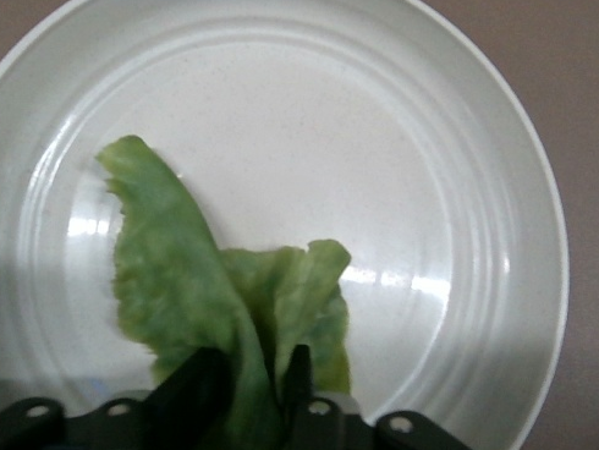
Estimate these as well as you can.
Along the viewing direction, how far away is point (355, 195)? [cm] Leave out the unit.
17.3
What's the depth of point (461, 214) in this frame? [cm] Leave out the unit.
17.8
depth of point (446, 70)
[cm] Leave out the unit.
17.7
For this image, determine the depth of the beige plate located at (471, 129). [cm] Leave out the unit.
17.9
